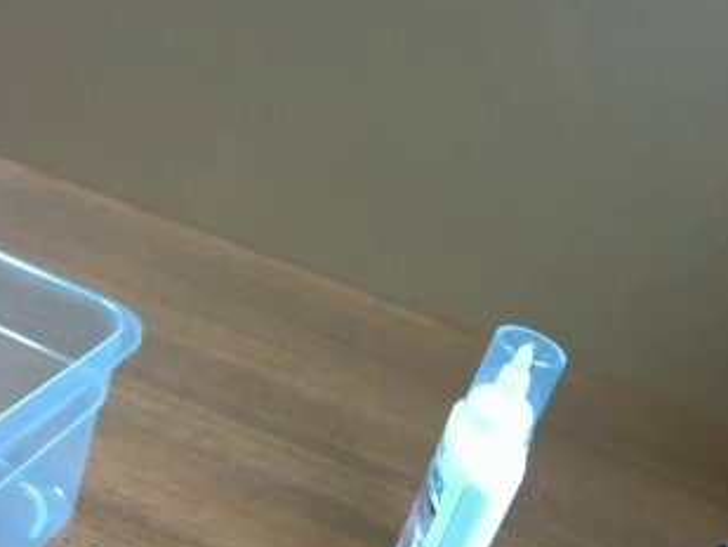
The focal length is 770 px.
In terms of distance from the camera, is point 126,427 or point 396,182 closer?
point 126,427

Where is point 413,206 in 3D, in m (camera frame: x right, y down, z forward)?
(0.039, -0.052, 0.603)

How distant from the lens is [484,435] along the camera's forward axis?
298 mm

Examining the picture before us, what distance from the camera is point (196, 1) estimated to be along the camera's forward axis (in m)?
0.573

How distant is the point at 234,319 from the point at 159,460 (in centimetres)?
16.4

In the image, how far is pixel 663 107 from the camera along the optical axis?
0.540 m

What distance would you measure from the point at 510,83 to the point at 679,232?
0.554 feet

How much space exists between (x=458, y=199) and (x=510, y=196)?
0.129 ft

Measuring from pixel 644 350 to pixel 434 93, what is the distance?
26.5 cm

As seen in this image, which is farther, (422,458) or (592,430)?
(592,430)

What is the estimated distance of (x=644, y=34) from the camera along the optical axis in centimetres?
52.4

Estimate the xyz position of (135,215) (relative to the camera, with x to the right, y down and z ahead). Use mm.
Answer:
(-189, -47, 635)

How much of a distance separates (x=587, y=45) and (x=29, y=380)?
417mm

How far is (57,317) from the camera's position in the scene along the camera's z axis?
31.0 centimetres

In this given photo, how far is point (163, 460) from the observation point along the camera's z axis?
1.245ft

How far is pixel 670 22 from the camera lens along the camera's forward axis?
20.41 inches

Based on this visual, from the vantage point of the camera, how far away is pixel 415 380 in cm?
53.4

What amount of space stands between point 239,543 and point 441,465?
105mm

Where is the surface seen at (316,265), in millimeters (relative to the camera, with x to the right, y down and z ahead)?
(-39, -6, 637)

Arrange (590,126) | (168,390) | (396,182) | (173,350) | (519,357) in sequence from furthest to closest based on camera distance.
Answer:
(396,182), (590,126), (173,350), (168,390), (519,357)

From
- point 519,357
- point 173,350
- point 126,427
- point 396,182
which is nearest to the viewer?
point 519,357

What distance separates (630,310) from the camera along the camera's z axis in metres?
0.603

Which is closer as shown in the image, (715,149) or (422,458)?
(422,458)
